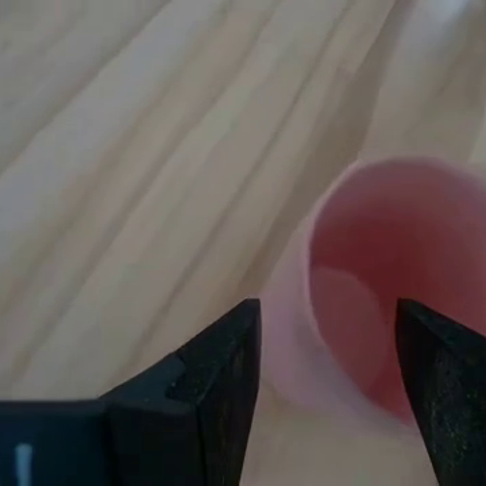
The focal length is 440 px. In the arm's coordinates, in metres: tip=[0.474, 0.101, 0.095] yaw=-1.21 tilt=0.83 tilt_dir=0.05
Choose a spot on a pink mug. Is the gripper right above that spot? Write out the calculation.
Pink mug: at (408, 234)
Spot straight below the gripper: (315, 337)
Offset right in the image ≈ 0.054 m
Offset up in the image ≈ 0.055 m
Image right, in the arm's axes = (cos(yaw), sin(yaw)) = (cos(-1.21), sin(-1.21)) = (0.353, -0.936)
Image up, in the arm's axes = (-sin(yaw), cos(yaw)) = (0.936, 0.353)
Move = offset right * image right + offset up * image up = 0.054 * (0.353, -0.936) + 0.055 * (0.936, 0.353) = (0.071, -0.031) m
New position = tip + move = (0.474, 0.101) + (0.071, -0.031) = (0.545, 0.070) m
Length of the move = sqrt(0.071^2 + (-0.031)^2) = 0.077 m
Lined up (within 0.02 m)? 0.077 >= 0.02, so no
